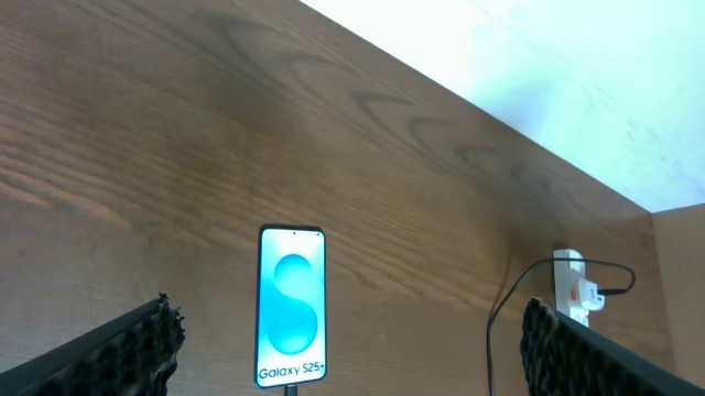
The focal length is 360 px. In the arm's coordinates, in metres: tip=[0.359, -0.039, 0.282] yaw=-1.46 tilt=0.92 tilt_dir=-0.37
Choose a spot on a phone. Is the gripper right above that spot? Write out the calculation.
Phone: at (292, 325)
Spot straight below the gripper: (190, 318)
Error right in the picture ≈ 0.098 m
Error up in the picture ≈ -0.005 m
Picture right, in the arm's axes = (cos(yaw), sin(yaw)) = (cos(-1.46), sin(-1.46)) = (0.111, -0.994)
Picture up, in the arm's axes = (-sin(yaw), cos(yaw)) = (0.994, 0.111)
Move = error right × picture right + error up × picture up = 0.098 × (0.111, -0.994) + (-0.005) × (0.994, 0.111) = (0.006, -0.098) m
New position = tip + move = (0.359, -0.039) + (0.006, -0.098) = (0.365, -0.137) m
Distance to move = √(0.006² + (-0.098)²) = 0.098 m
Lined up (within 0.02 m)? 0.098 ≥ 0.02, so no
